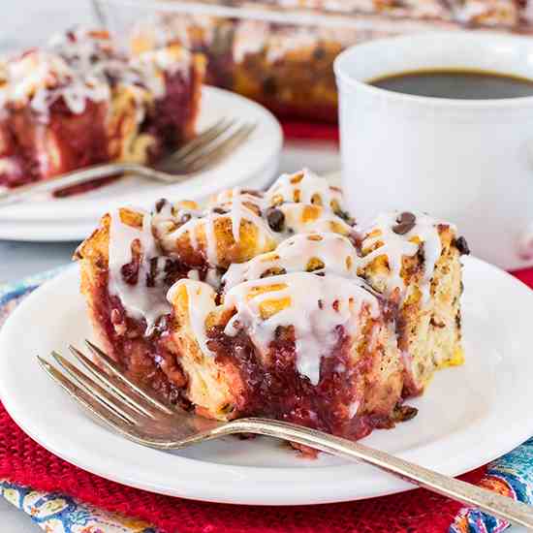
Input: What depth does the camera see the fork tines near (104, 388) at (centimetres)? Number only.
Output: 40.1
Input: Tell me how far into the scene the baked pastry crust near (277, 303) sits, measured from the camera. (Unit: centimetres) Number only.
Output: 37.6
Input: What is the direct line distance between the baked pastry crust near (277, 303) and the fork tines near (104, 388) (centimetres)? Number only.
Output: 5.7
